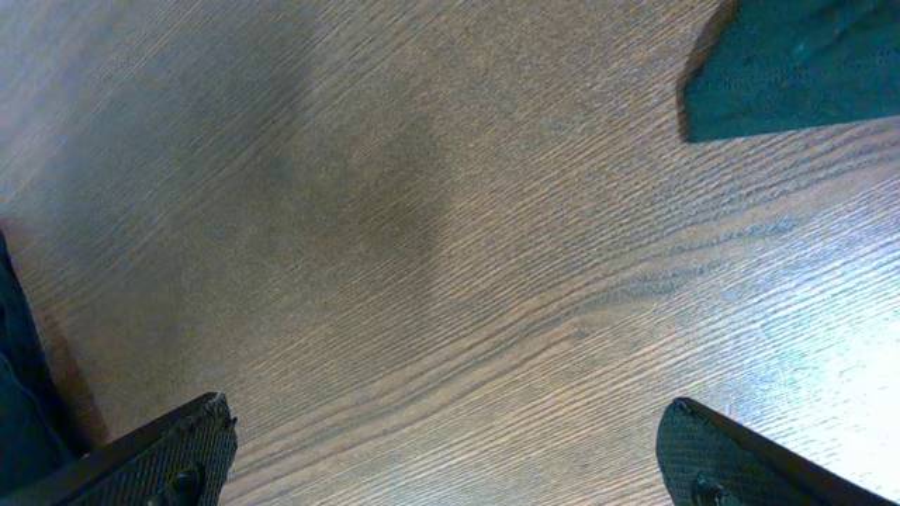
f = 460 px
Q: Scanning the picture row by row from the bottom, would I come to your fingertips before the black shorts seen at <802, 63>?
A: Yes.
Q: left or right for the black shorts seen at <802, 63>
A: right
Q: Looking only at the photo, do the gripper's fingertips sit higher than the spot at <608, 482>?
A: Yes.
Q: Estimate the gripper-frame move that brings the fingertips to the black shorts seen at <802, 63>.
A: Right by 5.6 inches, then up by 2.5 inches, then forward by 5.0 inches.
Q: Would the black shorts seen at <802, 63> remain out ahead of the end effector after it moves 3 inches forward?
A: Yes.
